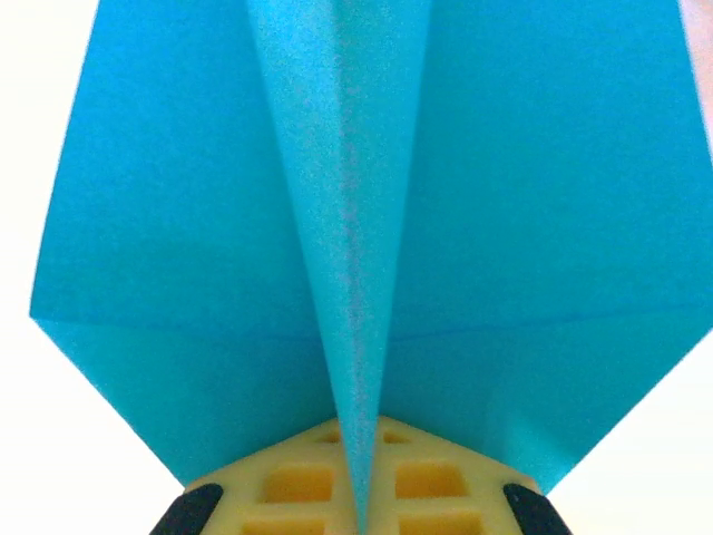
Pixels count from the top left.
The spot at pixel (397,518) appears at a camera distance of 6 cm.
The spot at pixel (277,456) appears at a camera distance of 7 cm.
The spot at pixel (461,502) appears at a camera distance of 6 cm.
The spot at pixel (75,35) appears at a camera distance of 7 cm.
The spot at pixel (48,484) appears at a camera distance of 10 cm.
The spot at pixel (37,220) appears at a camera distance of 8 cm.
